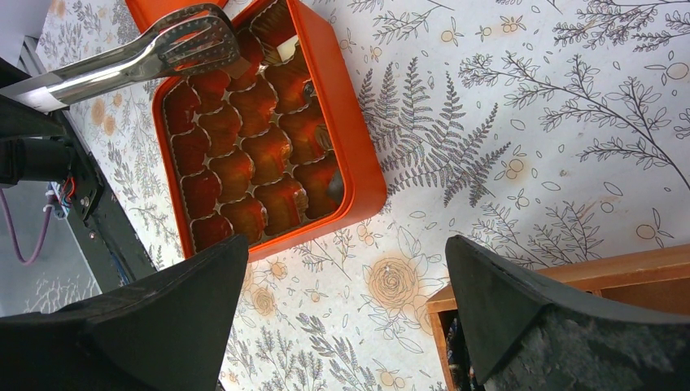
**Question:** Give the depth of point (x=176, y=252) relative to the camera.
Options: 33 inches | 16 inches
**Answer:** 16 inches

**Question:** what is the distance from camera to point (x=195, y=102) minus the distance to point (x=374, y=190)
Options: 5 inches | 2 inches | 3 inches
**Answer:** 3 inches

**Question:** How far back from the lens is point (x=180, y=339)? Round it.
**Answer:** 4 inches

